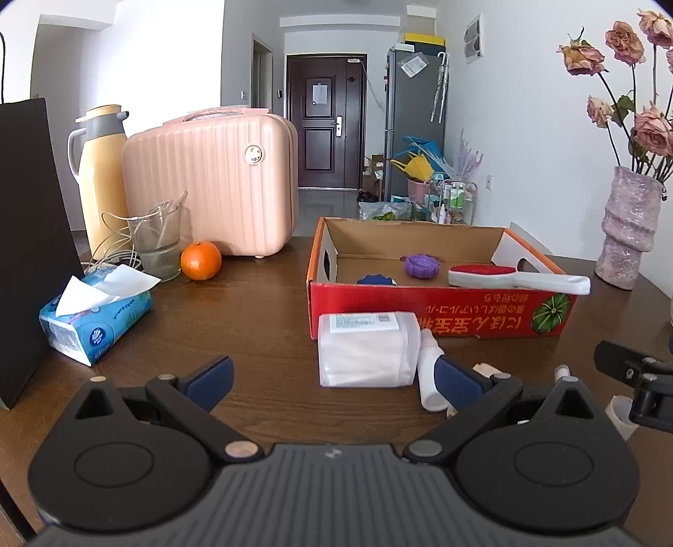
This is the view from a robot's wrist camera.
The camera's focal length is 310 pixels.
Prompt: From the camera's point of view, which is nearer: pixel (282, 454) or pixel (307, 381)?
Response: It's pixel (282, 454).

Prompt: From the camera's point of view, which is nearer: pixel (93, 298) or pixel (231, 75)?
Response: It's pixel (93, 298).

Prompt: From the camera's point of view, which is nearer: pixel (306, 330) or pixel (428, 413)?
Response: It's pixel (428, 413).

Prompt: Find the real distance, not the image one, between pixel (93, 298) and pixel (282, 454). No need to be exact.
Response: Just about 31cm.

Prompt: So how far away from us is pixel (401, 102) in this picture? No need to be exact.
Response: It's roughly 254cm from the lens.

